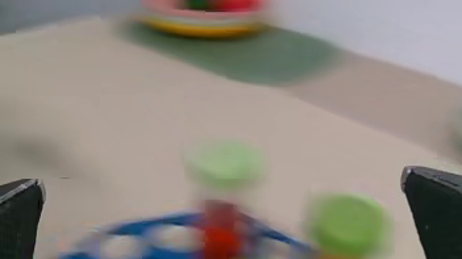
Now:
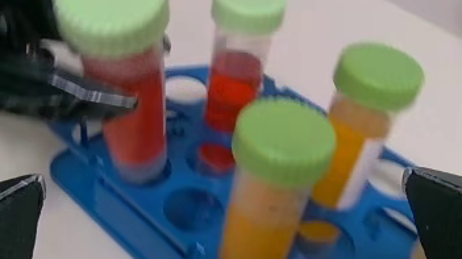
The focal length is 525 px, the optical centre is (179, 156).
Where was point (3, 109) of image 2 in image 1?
out of view
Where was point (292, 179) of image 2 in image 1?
out of view
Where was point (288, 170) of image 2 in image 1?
out of view
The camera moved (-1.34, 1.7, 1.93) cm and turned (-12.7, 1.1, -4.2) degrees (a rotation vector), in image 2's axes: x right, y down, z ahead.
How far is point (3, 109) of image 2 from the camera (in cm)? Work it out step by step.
In image 1: out of view, so can't triangulate
Depth ~ 21.3 cm
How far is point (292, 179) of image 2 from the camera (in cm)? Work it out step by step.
In image 1: out of view, so can't triangulate
Depth ~ 16.7 cm
